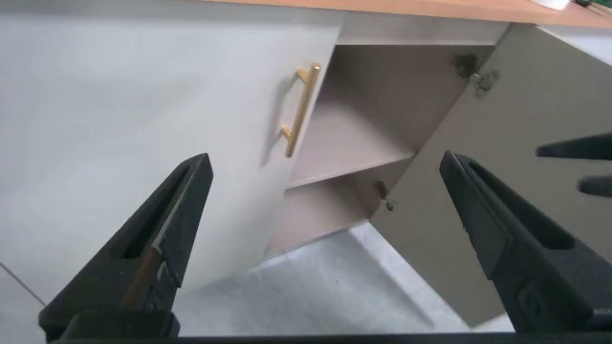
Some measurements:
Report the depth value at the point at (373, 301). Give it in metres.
0.968

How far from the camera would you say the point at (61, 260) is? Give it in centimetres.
46.1

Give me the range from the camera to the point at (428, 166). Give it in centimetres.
76.5

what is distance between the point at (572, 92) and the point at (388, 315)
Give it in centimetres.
74.6

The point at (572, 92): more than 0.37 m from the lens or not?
Yep

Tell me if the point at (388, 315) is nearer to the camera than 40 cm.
Nope

